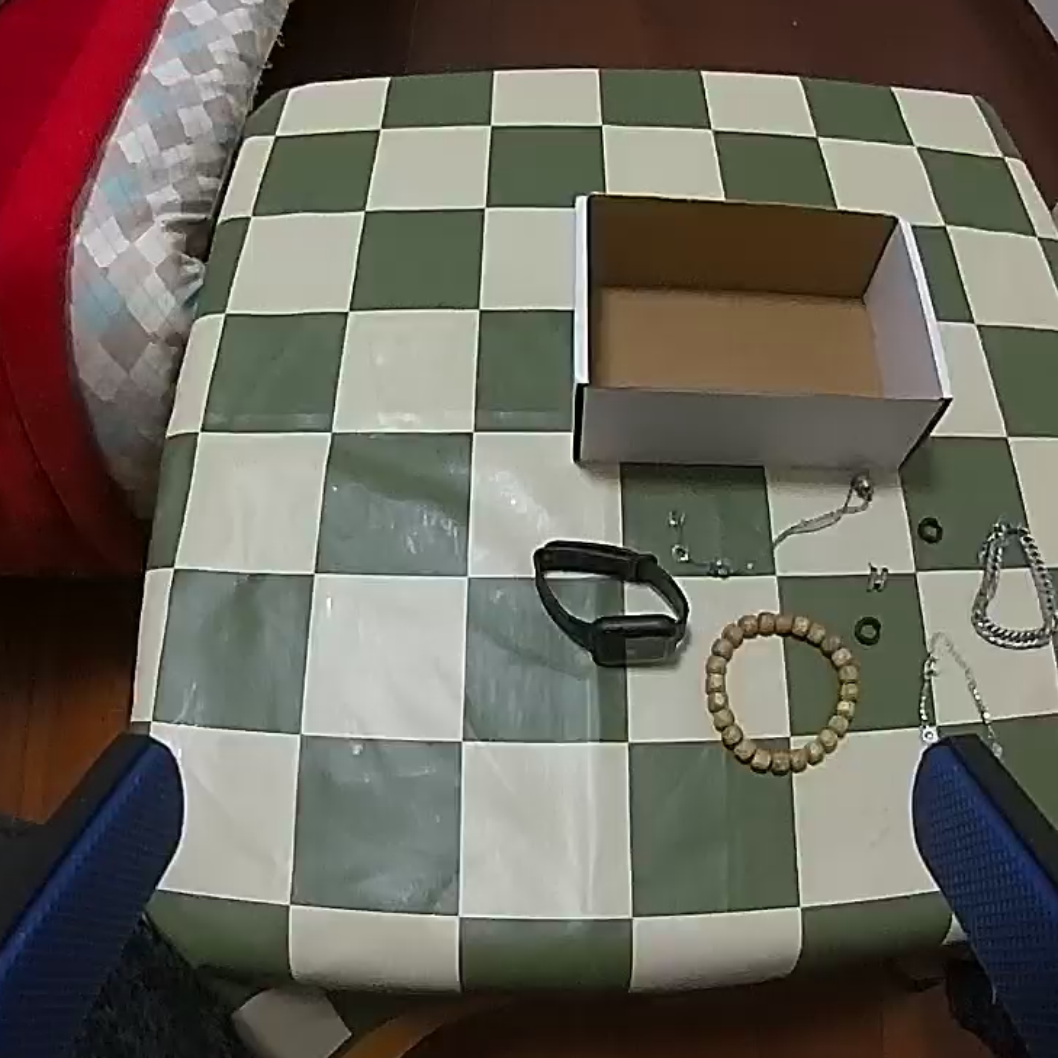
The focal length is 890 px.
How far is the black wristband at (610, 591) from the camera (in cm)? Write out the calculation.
True size ~ 5.7 cm
Edge pixels: (610, 544), (610, 666)
Apparent size = 666 - 544 = 122 px
Depth = focal length * true size / apparent size = 890 * 5.7 / 122 = 41.6 cm
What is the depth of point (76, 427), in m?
0.534
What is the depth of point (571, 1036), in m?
0.686
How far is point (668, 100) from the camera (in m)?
0.584
